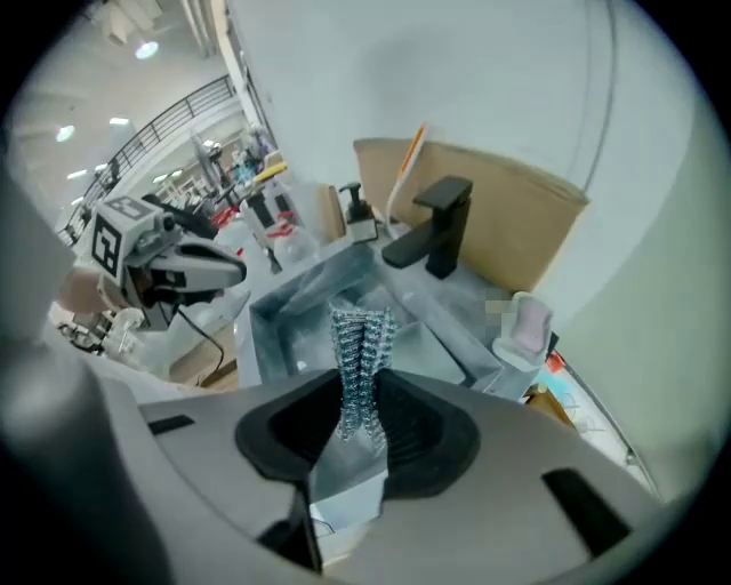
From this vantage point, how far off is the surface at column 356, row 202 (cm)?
37.2 cm

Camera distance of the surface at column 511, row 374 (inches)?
7.6 in

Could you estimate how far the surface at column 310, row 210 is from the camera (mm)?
1096 mm

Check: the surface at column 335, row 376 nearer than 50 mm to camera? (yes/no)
no

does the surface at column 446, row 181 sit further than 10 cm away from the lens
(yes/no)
yes

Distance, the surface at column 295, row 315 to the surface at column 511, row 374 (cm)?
50.9 cm

